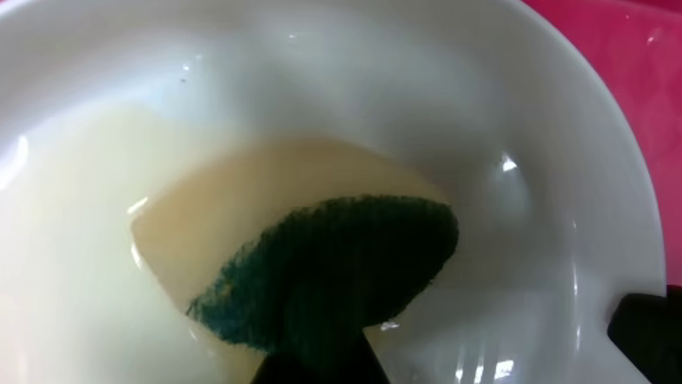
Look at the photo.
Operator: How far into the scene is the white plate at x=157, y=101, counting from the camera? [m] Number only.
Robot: 0.086
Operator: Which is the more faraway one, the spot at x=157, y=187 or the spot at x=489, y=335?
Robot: spot at x=489, y=335
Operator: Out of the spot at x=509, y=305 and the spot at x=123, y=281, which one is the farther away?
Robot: spot at x=509, y=305
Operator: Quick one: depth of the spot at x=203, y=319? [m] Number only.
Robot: 0.095
